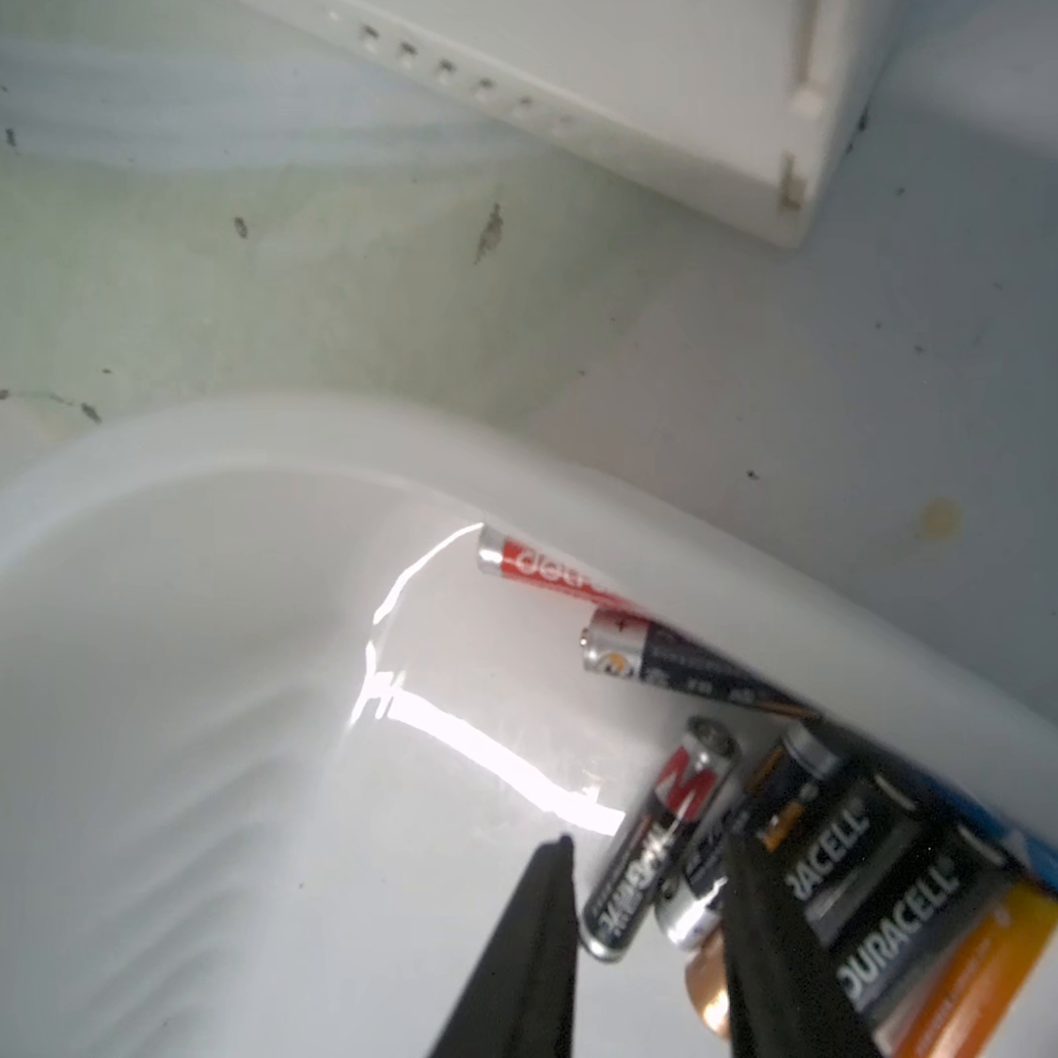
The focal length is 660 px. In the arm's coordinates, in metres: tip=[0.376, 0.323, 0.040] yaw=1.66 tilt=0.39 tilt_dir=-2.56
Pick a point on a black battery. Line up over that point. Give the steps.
Black battery: pixel (687, 788)
Spot straight below the gripper: (651, 789)
Offset right in the picture: about 0.005 m
Offset up in the picture: about 0.002 m
Picture right, in the arm's axes = (cos(yaw), sin(yaw)) = (cos(1.66), sin(1.66)) = (-0.089, 0.996)
Picture up, in the arm's axes = (-sin(yaw), cos(yaw)) = (-0.996, -0.089)
Move = offset right * picture right + offset up * picture up = 0.005 * (-0.089, 0.996) + 0.002 * (-0.996, -0.089) = (-0.002, 0.005) m
Goal = tip + move = (0.376, 0.323) + (-0.002, 0.005) = (0.374, 0.328) m
Length of the move = sqrt((-0.002)^2 + 0.005^2) = 0.005 m
Already lined up (within 0.02 m)? 0.005 < 0.02, so yes
